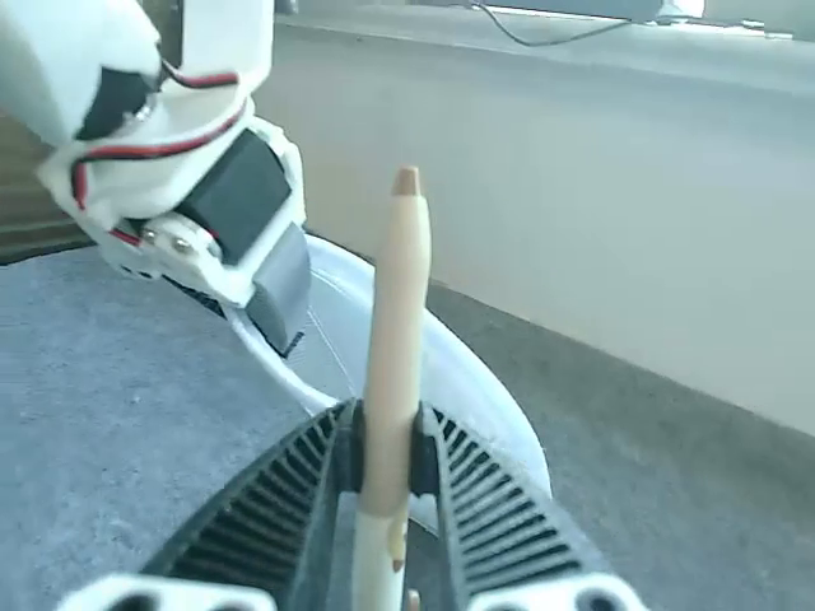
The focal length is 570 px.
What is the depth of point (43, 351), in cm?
47.0
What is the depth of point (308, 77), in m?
0.685
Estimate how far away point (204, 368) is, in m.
0.470
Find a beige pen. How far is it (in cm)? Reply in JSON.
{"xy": [396, 307], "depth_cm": 12.0}
